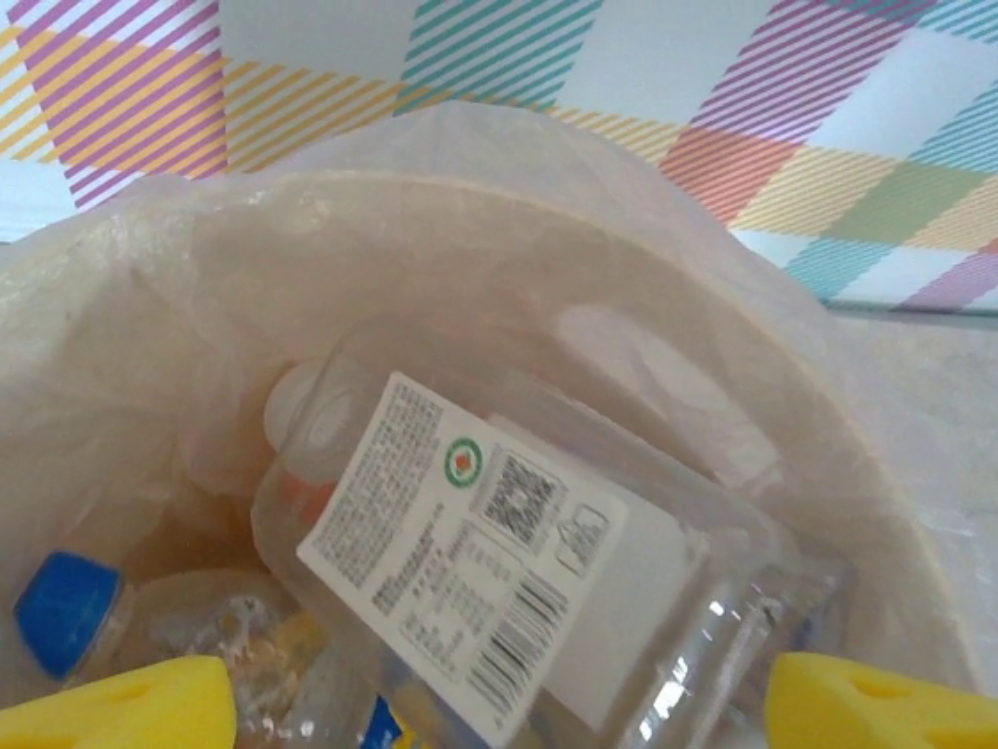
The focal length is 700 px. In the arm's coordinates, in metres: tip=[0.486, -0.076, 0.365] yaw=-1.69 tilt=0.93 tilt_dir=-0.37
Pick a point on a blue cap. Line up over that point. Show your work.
Blue cap: at (63, 613)
Spot straight below the gripper: (360, 725)
Gap right in the picture: about -0.080 m
Gap up in the picture: about 0.025 m
Picture right, in the arm's axes = (cos(yaw), sin(yaw)) = (cos(-1.69), sin(-1.69)) = (-0.119, -0.993)
Picture up, in the arm's axes = (-sin(yaw), cos(yaw)) = (0.993, -0.119)
Move = gap right * picture right + gap up * picture up = -0.080 * (-0.119, -0.993) + 0.025 * (0.993, -0.119) = (0.034, 0.076) m
Target = tip + move = (0.486, -0.076) + (0.034, 0.076) = (0.520, 0.000) m
Length of the move = sqrt(0.034^2 + 0.076^2) = 0.083 m
Lined up to begin with (within 0.02 m)? 0.083 >= 0.02, so no
